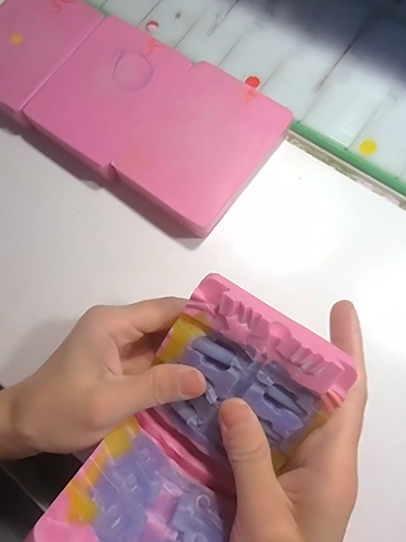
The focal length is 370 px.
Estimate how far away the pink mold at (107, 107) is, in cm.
26.2
